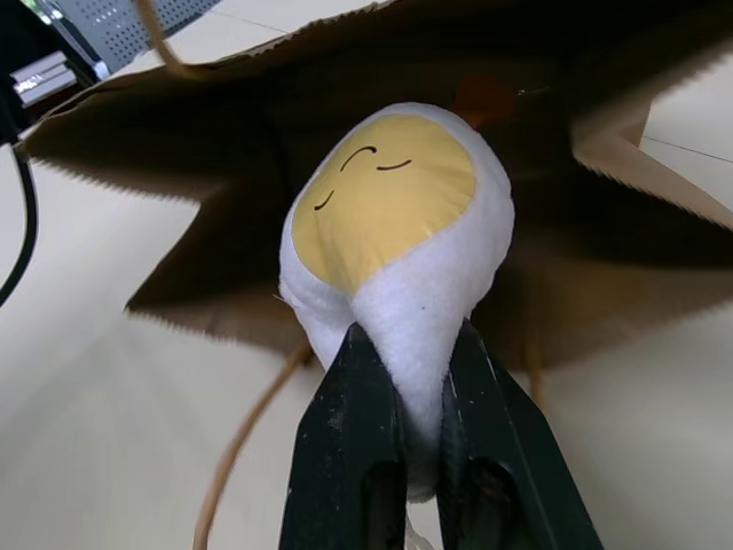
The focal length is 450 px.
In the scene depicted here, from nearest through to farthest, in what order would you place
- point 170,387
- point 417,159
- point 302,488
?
point 302,488 < point 417,159 < point 170,387

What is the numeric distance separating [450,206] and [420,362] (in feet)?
0.099

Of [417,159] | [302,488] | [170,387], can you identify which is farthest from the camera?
[170,387]

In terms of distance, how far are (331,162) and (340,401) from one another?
69mm

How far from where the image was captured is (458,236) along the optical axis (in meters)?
0.079

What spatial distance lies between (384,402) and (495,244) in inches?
1.59

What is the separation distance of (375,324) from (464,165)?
4.0 centimetres

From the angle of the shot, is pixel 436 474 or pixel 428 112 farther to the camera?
pixel 428 112

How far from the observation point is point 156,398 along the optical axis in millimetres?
229

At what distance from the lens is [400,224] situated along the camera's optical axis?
81 millimetres

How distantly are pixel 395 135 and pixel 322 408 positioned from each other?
0.213 ft

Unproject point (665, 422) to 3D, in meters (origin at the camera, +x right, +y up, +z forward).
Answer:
(0.109, -0.052, 0.161)

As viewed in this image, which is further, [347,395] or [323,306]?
[323,306]

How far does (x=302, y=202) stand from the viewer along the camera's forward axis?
116 millimetres

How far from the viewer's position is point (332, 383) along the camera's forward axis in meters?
0.068

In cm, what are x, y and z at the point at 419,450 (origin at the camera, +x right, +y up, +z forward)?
(0.9, -2.6, 6.7)

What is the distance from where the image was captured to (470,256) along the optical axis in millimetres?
80

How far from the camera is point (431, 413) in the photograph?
0.220ft

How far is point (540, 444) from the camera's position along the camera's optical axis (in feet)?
0.199

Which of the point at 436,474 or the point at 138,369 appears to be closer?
the point at 436,474

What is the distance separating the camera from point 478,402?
0.064 metres

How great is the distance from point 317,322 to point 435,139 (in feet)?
0.169

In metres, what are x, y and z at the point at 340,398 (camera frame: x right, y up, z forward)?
(-0.003, -0.017, 0.065)
